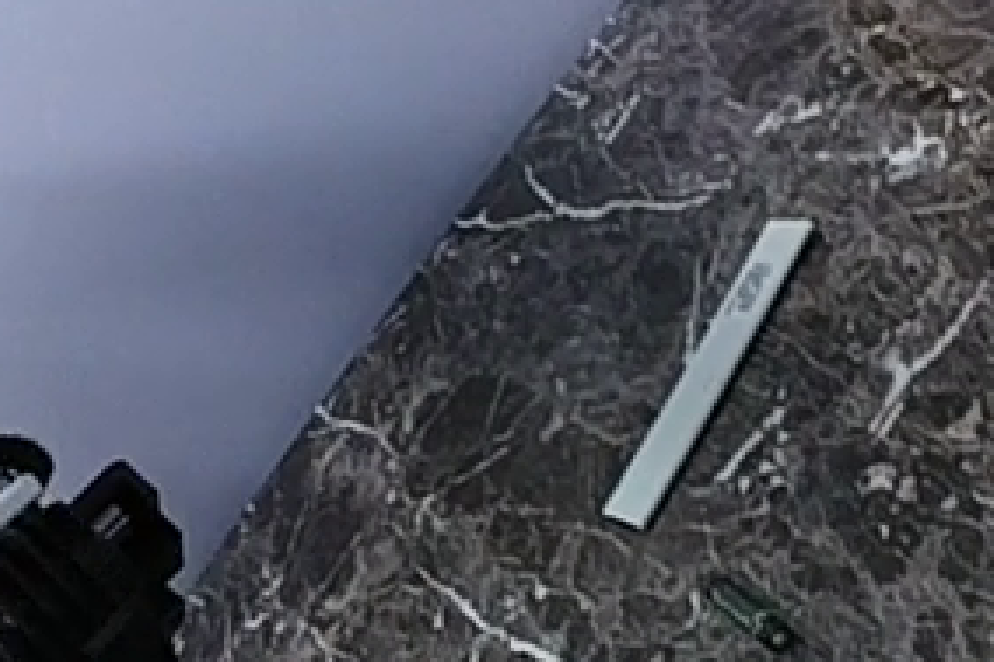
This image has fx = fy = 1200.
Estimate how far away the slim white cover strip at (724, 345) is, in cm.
52.5
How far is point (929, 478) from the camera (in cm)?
38.5
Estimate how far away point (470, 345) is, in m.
0.692
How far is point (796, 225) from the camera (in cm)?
51.0
